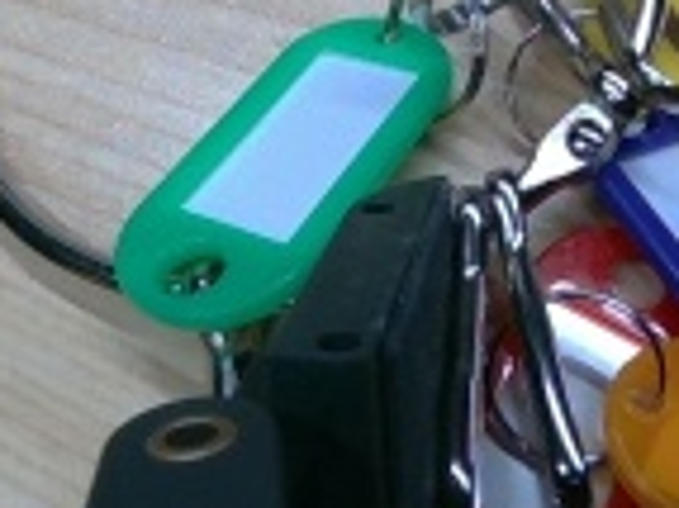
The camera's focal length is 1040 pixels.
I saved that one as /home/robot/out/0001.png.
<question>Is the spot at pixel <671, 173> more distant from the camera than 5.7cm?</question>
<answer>Yep.</answer>
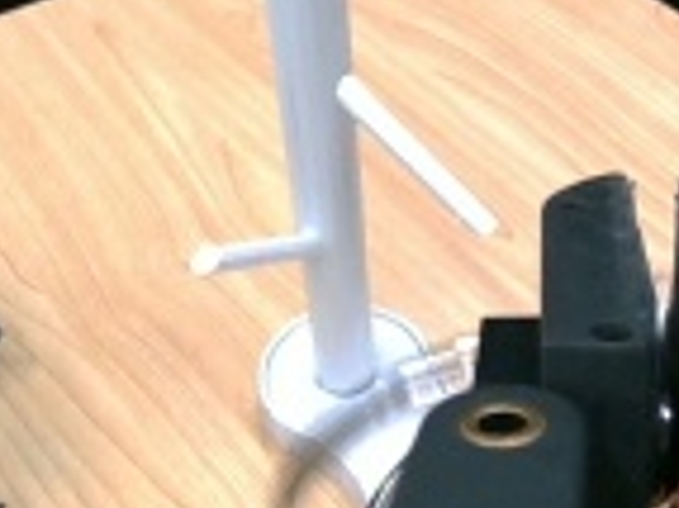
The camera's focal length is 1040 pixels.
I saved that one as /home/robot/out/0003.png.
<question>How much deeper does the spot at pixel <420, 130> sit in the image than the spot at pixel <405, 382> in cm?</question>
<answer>10.9</answer>
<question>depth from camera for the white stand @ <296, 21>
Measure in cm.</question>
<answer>25.0</answer>
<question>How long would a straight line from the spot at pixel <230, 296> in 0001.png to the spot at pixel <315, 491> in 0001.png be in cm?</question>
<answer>3.9</answer>
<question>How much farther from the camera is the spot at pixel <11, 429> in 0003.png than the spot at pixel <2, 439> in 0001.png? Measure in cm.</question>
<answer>26.1</answer>
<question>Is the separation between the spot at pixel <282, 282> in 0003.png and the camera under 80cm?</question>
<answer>Yep.</answer>
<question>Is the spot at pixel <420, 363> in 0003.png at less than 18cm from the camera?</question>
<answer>Nope.</answer>
